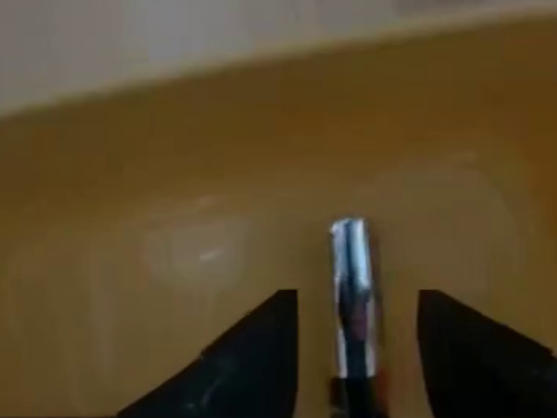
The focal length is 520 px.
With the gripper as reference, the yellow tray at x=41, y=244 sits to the left.
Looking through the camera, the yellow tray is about 13.0 cm away.
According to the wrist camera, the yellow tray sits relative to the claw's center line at 0.5 cm up.
